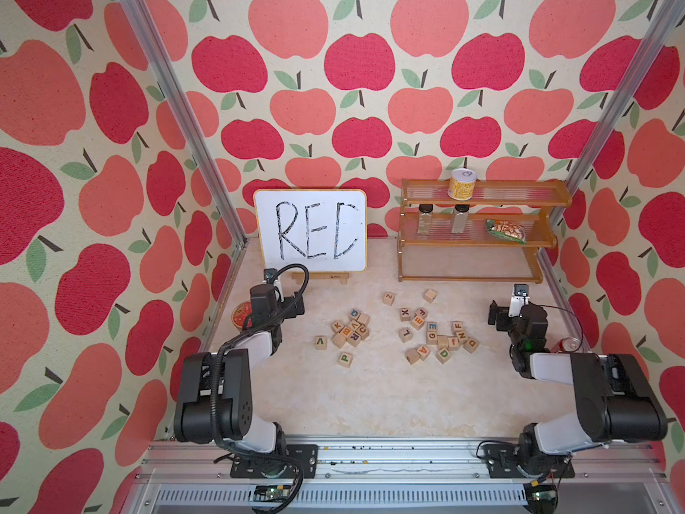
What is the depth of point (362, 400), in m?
0.845
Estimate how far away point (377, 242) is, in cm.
124.1
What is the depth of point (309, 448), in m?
0.768
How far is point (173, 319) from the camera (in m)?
0.862
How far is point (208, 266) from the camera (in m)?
1.041
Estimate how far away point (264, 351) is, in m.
0.645
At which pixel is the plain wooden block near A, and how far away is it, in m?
(412, 356), 0.909 m
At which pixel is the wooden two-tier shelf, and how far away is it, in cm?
(505, 213), 117.1 cm
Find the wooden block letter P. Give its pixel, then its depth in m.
(344, 359), 0.889 m
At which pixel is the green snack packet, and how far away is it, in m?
(510, 231), 0.965 m
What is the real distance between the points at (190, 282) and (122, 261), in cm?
25.9
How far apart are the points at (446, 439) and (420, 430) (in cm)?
7.0
